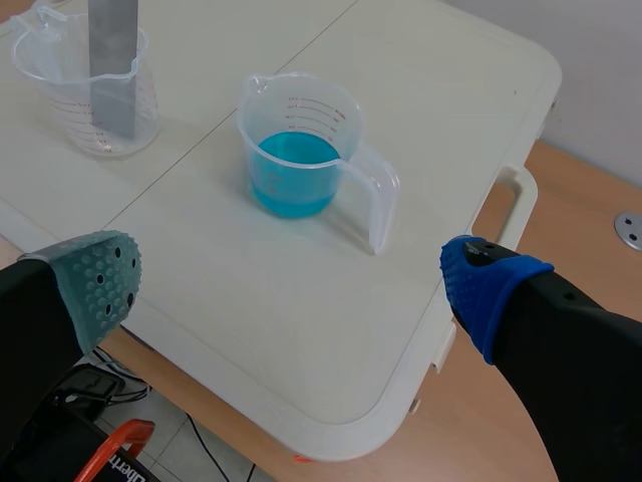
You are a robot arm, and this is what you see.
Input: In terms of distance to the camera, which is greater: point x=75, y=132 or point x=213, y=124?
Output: point x=213, y=124
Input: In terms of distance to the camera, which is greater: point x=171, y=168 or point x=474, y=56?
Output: point x=474, y=56
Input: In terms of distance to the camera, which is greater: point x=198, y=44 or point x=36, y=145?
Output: point x=198, y=44
